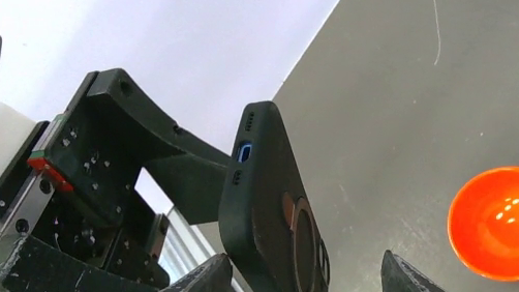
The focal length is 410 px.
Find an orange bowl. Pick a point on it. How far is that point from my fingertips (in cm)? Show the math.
Where the fingertips would meet: at (306, 261), depth ~ 14.9 cm
Orange bowl: at (510, 219), depth ~ 41.7 cm
Forward = object depth - fingertip depth = 41.7 - 14.9 = 26.8 cm
Right of the fingertips ~ 20.4 cm
Down from the fingertips ~ -0.7 cm
Distance = sqrt(forward**2 + right**2 + down**2) = sqrt(26.8**2 + 20.4**2 + (-0.7)**2) = 33.7 cm
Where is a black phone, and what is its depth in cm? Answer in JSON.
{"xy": [269, 231], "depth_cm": 15.3}
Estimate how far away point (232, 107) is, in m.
0.73
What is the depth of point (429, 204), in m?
0.50
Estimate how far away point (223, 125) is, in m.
0.74
